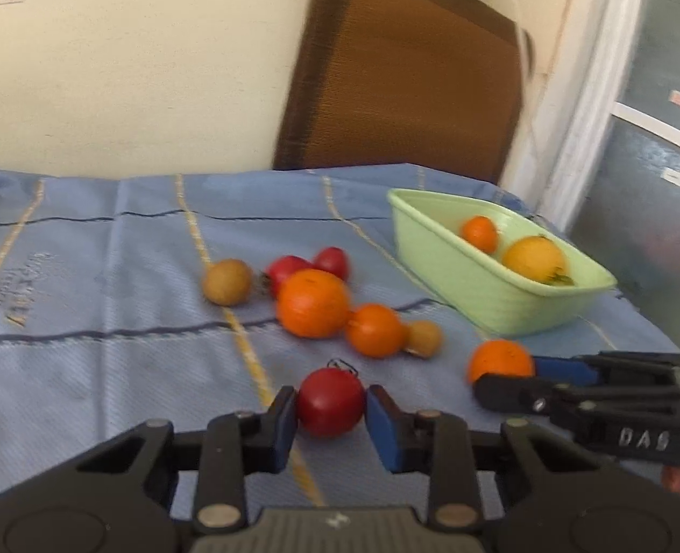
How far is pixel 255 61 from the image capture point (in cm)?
38.2

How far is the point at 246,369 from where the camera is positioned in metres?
0.186

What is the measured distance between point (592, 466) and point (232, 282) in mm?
193

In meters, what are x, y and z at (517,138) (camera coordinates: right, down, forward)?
(0.297, -0.236, 0.604)

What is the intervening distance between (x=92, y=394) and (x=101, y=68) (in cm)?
33.6

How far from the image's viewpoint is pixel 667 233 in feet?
1.421

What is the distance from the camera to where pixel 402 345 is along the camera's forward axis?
0.708 feet

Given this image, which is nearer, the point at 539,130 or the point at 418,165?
the point at 418,165

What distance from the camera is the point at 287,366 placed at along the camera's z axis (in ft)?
0.639

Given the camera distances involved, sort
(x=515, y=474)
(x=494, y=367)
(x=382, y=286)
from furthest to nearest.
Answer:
(x=382, y=286) > (x=494, y=367) > (x=515, y=474)

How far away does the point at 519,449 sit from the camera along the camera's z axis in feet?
0.252

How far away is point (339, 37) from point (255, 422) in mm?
409

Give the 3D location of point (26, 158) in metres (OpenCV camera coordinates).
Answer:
(-0.328, -0.132, 0.314)

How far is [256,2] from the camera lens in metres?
0.343

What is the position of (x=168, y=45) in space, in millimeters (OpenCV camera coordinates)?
(-171, -237, 331)

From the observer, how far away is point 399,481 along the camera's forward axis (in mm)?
150

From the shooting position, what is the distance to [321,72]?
400 mm

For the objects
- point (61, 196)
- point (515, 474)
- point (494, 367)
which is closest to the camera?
point (515, 474)

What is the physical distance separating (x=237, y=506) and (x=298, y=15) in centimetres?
44.9

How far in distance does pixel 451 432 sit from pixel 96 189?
15.28 inches

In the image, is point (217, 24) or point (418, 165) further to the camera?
point (418, 165)

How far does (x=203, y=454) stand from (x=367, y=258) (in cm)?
26.3
